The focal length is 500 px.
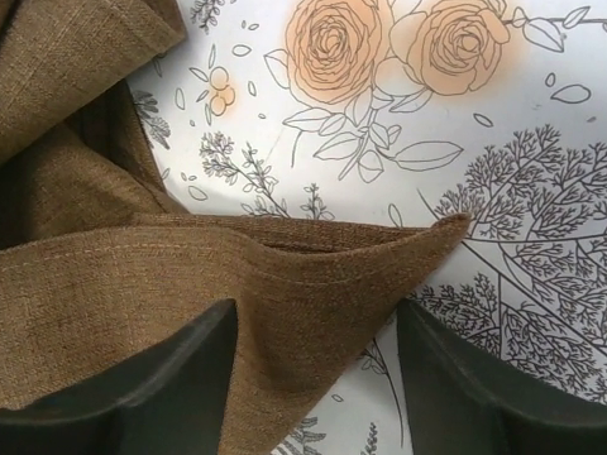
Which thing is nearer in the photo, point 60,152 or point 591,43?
point 591,43

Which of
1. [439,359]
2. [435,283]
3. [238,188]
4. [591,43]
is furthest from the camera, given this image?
[238,188]

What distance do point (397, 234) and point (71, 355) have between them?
12.6 centimetres

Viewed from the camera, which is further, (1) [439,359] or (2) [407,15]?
(2) [407,15]

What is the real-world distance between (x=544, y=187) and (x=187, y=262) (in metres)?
0.118

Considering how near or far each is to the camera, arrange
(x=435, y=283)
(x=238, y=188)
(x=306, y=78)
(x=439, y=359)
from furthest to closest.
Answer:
1. (x=238, y=188)
2. (x=306, y=78)
3. (x=435, y=283)
4. (x=439, y=359)

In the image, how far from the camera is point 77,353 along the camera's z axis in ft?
0.598

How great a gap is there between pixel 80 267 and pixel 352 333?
10.2 cm

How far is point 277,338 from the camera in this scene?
0.484ft

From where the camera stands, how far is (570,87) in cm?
12.2

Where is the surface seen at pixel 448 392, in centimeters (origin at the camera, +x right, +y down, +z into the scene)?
(2.7, 3.1, 9.0)

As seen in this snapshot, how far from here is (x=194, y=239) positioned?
174mm

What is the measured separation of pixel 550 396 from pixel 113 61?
0.561 ft

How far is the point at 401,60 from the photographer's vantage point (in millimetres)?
147

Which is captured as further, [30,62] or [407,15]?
[30,62]

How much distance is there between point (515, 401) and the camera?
0.073 m

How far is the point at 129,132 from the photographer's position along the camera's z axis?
22.2 cm

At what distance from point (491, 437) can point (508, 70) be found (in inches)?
3.88

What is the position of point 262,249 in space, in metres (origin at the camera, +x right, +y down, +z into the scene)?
(-0.011, 0.006, 0.139)

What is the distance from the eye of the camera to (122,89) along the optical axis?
222 mm

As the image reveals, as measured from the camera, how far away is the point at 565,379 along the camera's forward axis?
0.412ft

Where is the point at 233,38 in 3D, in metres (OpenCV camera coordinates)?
(-0.026, -0.069, 0.185)

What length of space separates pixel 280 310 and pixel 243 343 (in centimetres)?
3.0
